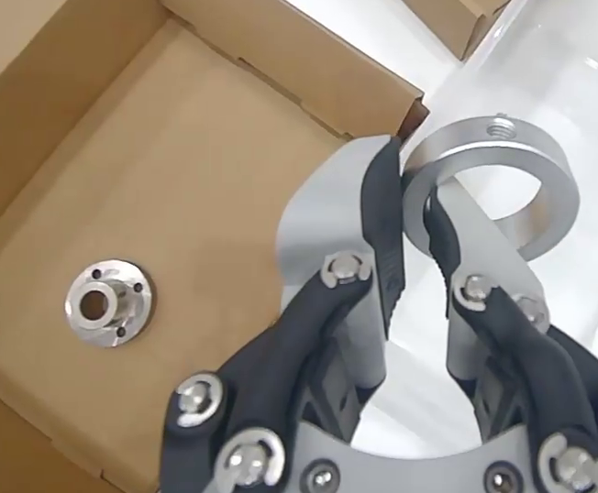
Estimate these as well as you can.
is the surface at column 533, row 365 more distant from the lens than the surface at column 548, row 49
Yes or no?
No.
What is the direct line distance between the flanged hub at column 105, row 301 and the surface at column 548, row 49? I need it in cm.
37.8
What is the depth value of the surface at column 521, row 293? I need it in cm.
8.9
I'm checking: the surface at column 420, row 28 further than 50 centimetres from the camera? Yes or no?
No.
Along the viewing direction, how far away is the flanged hub at column 105, row 301? I need it in cm.
33.7
